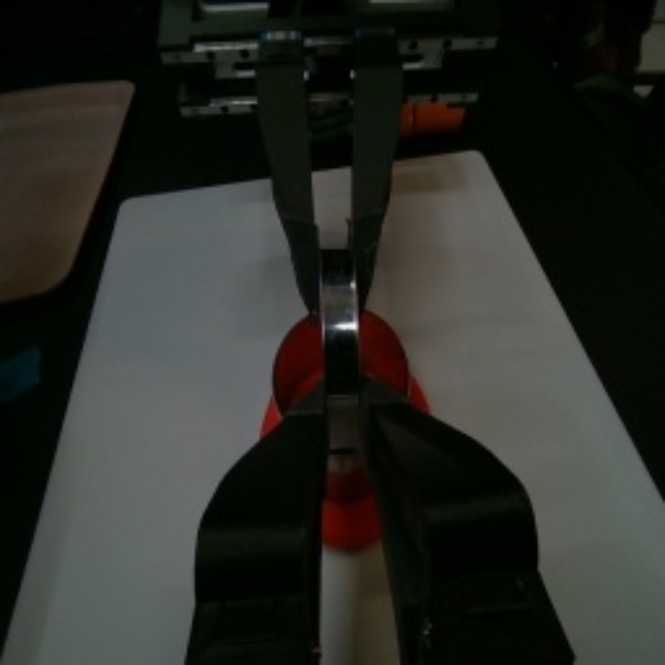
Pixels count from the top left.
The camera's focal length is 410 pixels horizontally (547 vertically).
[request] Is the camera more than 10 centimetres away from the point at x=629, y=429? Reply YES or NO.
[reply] YES
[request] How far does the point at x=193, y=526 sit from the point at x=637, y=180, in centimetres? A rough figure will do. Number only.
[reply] 34
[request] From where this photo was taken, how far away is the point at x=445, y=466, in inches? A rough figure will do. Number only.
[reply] 3
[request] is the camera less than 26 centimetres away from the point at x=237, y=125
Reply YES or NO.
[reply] NO
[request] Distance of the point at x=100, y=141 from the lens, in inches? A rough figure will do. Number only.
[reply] 13
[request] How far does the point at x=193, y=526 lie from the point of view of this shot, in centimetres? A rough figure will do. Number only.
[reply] 17
